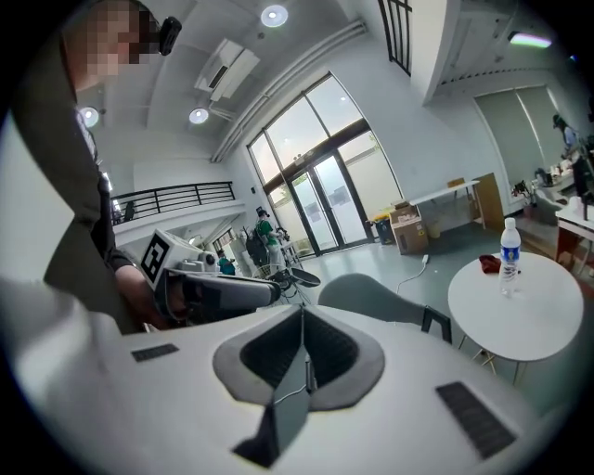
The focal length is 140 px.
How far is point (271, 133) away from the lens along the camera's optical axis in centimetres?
350.7

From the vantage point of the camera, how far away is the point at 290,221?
4042 mm

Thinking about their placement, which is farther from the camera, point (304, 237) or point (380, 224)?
point (304, 237)

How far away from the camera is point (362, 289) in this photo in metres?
0.551

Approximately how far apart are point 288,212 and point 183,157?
12.466ft

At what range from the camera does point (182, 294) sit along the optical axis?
128 millimetres

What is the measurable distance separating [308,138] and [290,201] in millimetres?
1721

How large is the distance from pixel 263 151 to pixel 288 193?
5.232 ft

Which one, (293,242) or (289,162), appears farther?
(293,242)

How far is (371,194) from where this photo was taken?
109.79 inches

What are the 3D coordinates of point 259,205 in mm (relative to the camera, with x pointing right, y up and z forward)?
(-1261, 993, 4113)

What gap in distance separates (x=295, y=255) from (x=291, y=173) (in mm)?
2267

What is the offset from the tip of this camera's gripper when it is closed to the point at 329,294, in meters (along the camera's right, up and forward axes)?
(0.130, -0.187, 0.460)

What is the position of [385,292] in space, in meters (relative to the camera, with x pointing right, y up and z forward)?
(0.349, -0.226, 0.508)

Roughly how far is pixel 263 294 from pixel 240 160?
5.017 m

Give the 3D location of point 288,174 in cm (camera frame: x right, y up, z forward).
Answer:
(-34.6, 172.1, 361.6)

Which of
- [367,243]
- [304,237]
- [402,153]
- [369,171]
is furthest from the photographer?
[304,237]

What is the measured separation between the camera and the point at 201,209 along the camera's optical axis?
140.16 inches

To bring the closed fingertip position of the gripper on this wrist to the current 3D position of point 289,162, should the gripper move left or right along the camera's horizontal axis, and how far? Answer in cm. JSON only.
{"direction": "left", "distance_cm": 31.3}

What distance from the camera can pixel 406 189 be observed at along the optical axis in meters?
2.191

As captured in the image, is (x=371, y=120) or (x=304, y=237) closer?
(x=371, y=120)

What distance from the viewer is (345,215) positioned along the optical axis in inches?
127.45

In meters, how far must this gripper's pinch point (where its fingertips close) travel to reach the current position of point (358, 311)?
0.579

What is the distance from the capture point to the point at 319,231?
145.99 inches

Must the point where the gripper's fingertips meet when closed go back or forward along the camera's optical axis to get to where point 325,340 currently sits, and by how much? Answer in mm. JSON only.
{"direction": "back", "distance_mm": 29}

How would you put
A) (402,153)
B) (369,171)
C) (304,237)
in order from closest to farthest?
1. (402,153)
2. (369,171)
3. (304,237)

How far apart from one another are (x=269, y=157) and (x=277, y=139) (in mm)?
563
